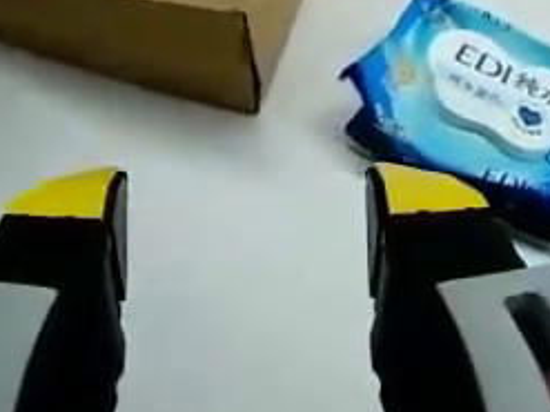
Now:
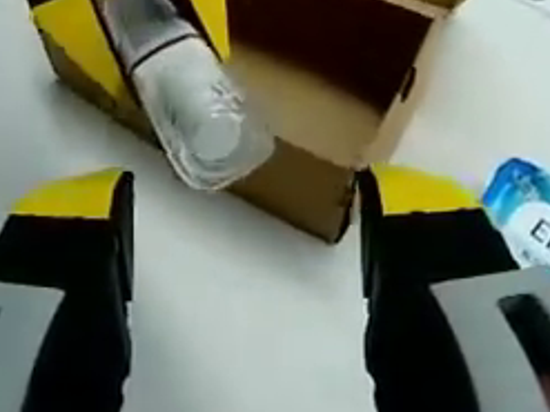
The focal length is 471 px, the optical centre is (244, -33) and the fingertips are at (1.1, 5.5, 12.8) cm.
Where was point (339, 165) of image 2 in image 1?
[221, 11]
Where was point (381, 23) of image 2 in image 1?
out of view
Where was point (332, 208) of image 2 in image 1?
[234, 69]
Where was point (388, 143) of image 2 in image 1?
[286, 0]
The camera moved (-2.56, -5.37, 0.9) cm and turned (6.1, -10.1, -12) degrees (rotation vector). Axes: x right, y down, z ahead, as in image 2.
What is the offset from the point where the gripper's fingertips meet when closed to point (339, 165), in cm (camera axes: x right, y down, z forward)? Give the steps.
Same point in image 1: (221, 11)
Lens distortion: too large to triangulate
Depth by eye ~ 22.0 cm
Right of the camera ~ 4.8 cm
Down from the camera ~ 10.0 cm
From the fingertips = (right, down, depth) - fingertips = (4.8, 10.0, 22.0) - (1.1, 5.5, 12.8) = (3.7, 4.5, 9.2) cm
Between the fingers? no
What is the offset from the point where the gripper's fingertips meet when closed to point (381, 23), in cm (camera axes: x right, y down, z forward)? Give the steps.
Same point in image 1: out of view, so can't triangulate
Depth by eye ~ 35.2 cm
Right of the camera ~ 10.6 cm
Down from the camera ~ 4.3 cm
From the fingertips = (right, down, depth) - fingertips = (10.6, 4.3, 35.2) - (1.1, 5.5, 12.8) = (9.5, -1.2, 22.4) cm
Between the fingers? no
